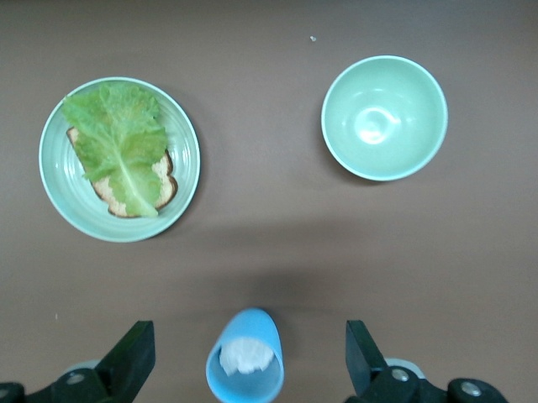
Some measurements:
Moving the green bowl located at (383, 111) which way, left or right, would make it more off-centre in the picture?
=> right
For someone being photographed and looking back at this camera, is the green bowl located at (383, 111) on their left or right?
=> left
